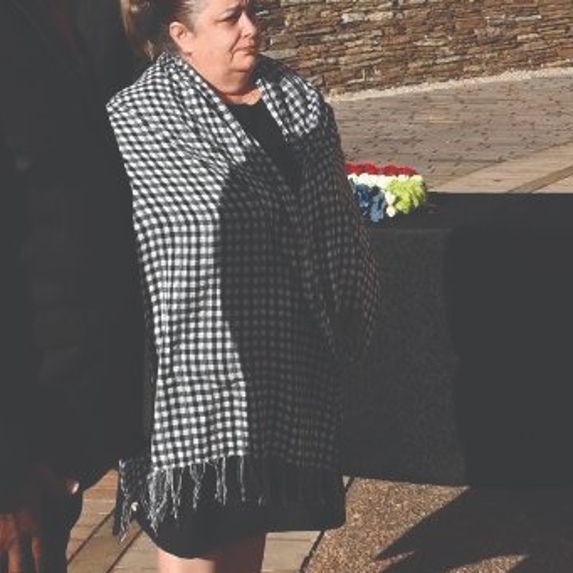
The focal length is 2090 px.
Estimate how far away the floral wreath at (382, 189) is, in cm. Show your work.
Endpoints: (352, 192), (427, 192)
Actual size ≈ 23.3 cm
Size in the image = 427 − 352 = 75 px
Depth = focal length × actual size ÷ size in the image = 2090 × 23.3 ÷ 75 = 649.3 cm
